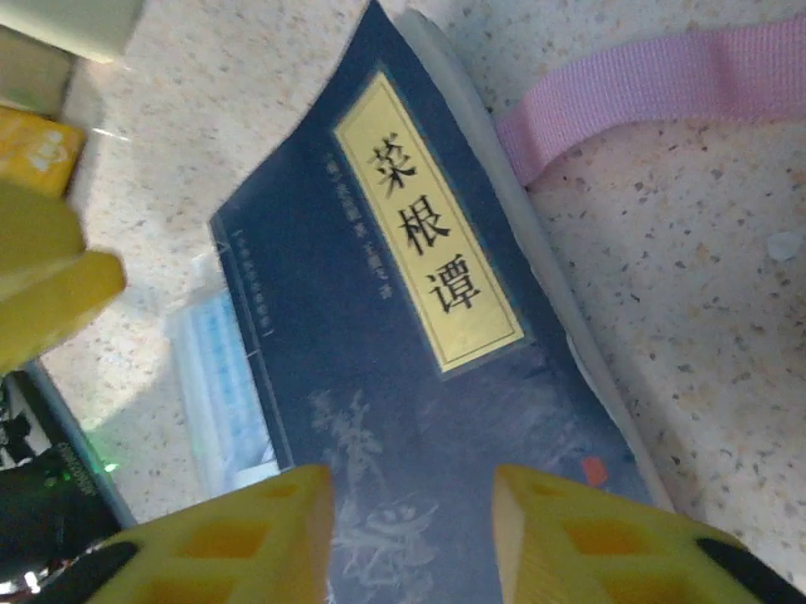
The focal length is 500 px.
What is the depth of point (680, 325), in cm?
14.1
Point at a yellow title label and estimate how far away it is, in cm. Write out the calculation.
Pixel: (466, 313)
Edges: (357, 102), (484, 354)
Span in the image = √((484 - 357)² + (354 - 102)²) = 282 px
True span ≈ 9.1 cm
Distance from the camera = focal length · true span / span in the image = 500 · 9.1 / 282 = 16.1 cm
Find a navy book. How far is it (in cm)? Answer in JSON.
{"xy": [412, 364], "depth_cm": 16.3}
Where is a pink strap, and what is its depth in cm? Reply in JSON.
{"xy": [743, 74], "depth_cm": 13.3}
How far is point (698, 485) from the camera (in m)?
0.14
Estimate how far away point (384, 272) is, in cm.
16.7
